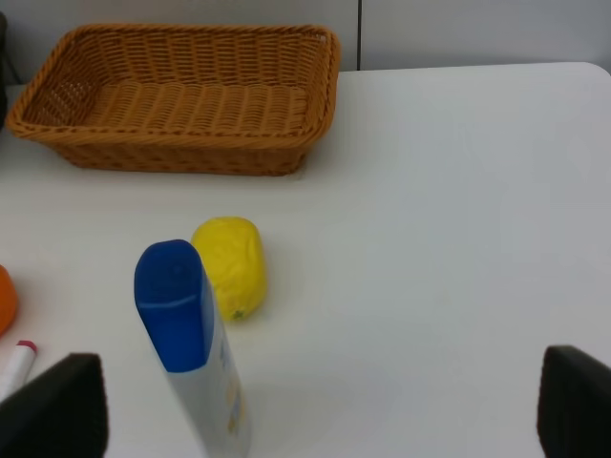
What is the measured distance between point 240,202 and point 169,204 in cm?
6.6

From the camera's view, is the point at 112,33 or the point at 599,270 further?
the point at 112,33

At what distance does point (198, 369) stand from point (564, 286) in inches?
12.15

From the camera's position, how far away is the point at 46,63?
59.0 centimetres

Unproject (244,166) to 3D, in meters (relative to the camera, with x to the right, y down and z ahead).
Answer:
(-0.056, -0.064, 0.545)

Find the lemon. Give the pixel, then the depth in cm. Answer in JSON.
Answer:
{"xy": [231, 266], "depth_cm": 41.4}

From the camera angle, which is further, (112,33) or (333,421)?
(112,33)

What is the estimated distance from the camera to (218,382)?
0.296 m

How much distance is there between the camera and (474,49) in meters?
0.688

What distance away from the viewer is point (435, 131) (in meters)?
0.592

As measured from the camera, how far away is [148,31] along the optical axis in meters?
0.624

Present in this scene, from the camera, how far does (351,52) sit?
2.289ft

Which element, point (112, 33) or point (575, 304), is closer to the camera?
point (575, 304)

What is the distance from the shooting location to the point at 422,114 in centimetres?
61.2

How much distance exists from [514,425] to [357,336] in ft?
0.393

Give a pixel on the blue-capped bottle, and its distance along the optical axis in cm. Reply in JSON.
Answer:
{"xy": [192, 344], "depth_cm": 26.3}

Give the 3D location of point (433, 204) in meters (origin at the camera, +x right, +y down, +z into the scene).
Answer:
(0.117, -0.026, 0.520)

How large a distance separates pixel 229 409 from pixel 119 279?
202mm

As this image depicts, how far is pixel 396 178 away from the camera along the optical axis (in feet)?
1.792
